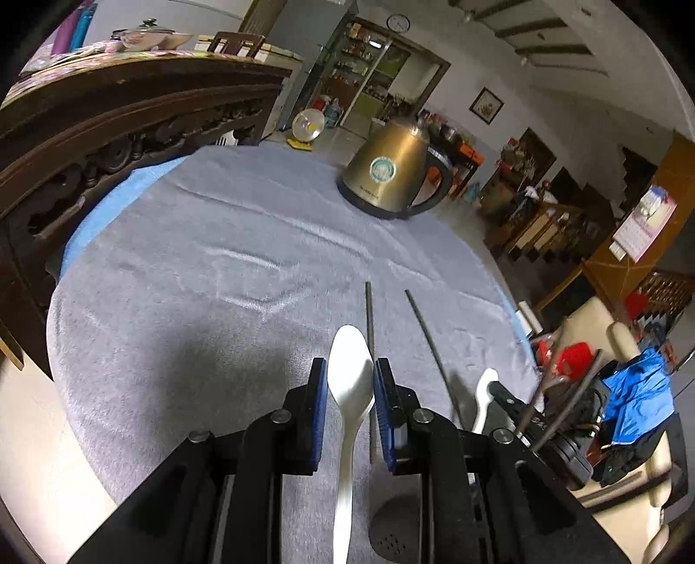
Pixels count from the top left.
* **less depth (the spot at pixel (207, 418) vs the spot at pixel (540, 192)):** The spot at pixel (207, 418).
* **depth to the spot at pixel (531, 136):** 3.02 metres.
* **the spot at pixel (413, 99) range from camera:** 3.26 metres.
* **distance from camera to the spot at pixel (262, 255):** 0.31 metres.
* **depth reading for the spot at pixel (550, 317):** 1.84 metres.
